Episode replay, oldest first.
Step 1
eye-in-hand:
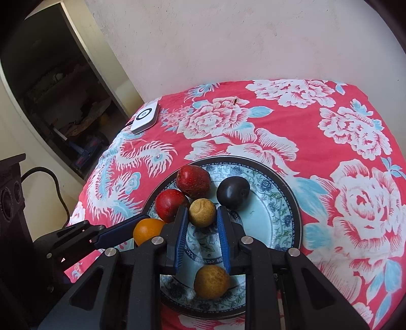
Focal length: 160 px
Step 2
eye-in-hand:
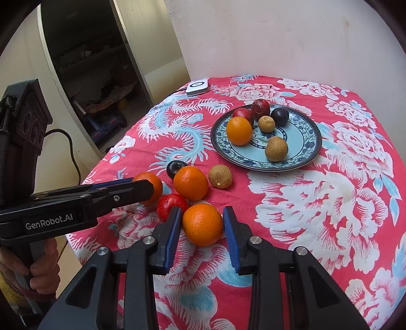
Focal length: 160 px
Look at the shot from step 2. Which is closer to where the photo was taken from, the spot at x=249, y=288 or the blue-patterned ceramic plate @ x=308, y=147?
The spot at x=249, y=288.

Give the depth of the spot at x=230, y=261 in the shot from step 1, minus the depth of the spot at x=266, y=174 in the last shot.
-3.4 inches.

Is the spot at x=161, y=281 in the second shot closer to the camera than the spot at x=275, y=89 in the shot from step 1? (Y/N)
Y.

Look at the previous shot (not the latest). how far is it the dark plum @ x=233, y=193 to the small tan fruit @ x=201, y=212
Around 1.1 inches.

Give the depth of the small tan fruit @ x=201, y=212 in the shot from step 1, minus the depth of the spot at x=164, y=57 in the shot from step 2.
-46.6 inches.

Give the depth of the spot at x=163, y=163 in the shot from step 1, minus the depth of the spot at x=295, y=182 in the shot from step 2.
2.7 inches.

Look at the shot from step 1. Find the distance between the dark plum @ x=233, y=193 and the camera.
Around 4.7 inches.

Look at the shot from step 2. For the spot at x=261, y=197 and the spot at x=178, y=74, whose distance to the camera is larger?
The spot at x=178, y=74.

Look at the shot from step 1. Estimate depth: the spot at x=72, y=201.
Around 32.6 inches.

